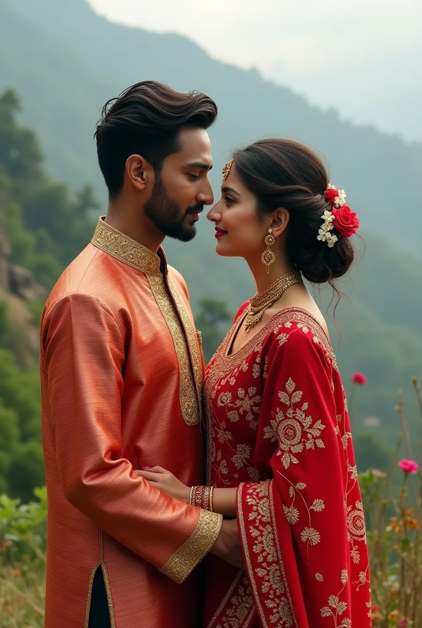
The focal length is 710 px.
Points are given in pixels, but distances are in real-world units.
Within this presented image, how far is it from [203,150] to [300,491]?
965mm

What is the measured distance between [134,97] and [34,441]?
1472 cm

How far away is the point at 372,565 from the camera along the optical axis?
10.8 feet

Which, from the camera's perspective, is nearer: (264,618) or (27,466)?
(264,618)

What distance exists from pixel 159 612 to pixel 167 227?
1.03 meters

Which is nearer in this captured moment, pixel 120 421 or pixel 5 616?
pixel 120 421

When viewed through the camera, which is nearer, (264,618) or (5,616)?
(264,618)

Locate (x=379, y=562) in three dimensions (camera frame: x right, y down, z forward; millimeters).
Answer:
(742, 1092, 3113)

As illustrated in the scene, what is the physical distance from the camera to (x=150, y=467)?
1.86 m

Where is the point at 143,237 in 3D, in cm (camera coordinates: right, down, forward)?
(-19, -22, 203)

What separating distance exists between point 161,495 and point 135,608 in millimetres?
298

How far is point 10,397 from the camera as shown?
55.5 feet

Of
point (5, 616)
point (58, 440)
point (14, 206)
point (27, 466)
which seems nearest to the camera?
point (58, 440)

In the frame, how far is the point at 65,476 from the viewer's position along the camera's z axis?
171 centimetres

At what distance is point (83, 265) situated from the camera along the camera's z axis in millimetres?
1896

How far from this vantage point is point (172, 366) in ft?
6.34

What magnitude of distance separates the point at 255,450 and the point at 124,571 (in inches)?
17.7

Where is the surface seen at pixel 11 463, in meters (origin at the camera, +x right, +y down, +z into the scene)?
(-4.16, 3.14, 14.82)

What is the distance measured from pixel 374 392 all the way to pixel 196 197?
34.5 metres

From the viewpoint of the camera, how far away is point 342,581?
69.1 inches

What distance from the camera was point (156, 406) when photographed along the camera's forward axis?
6.19ft

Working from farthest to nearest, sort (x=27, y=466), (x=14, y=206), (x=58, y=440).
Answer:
(x=14, y=206) > (x=27, y=466) > (x=58, y=440)

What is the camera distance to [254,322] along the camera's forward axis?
202cm
